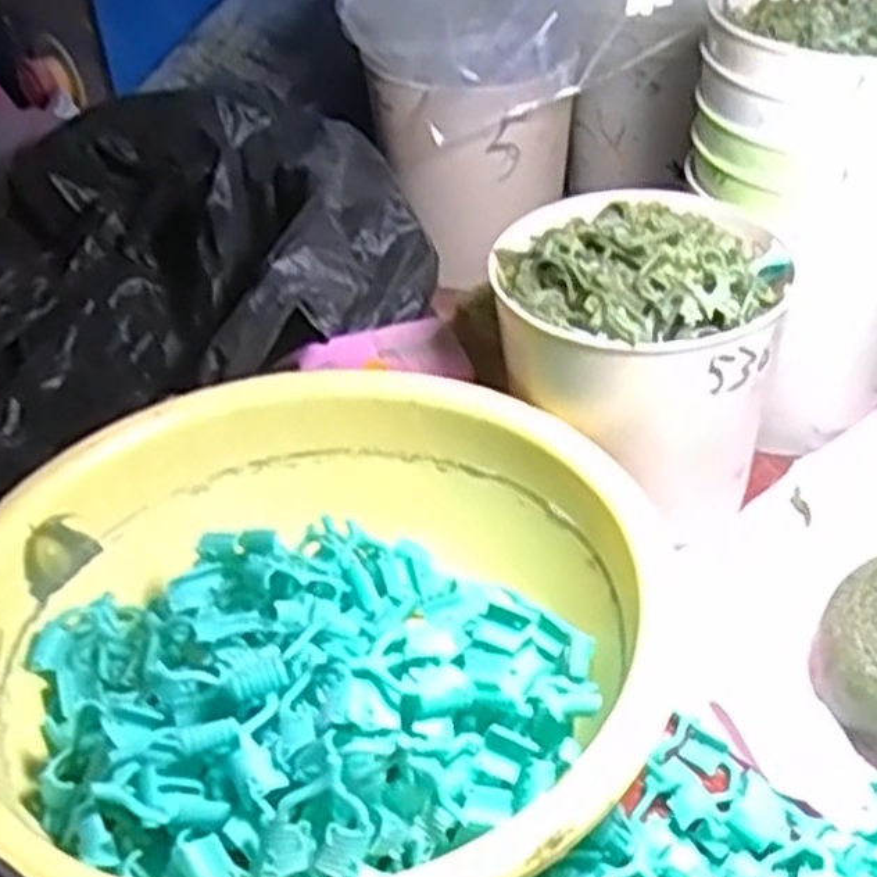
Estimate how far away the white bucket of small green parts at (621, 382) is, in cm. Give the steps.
Edge pixels: (675, 193), (677, 535)
Real size ≈ 13.8 cm
Size in the image = √((677 − 675)² + (535 − 193)²) = 342 px
Focal length ≈ 1100 px
Depth = focal length × real size / size in the image = 1100 × 13.8 / 342 = 44.4 cm
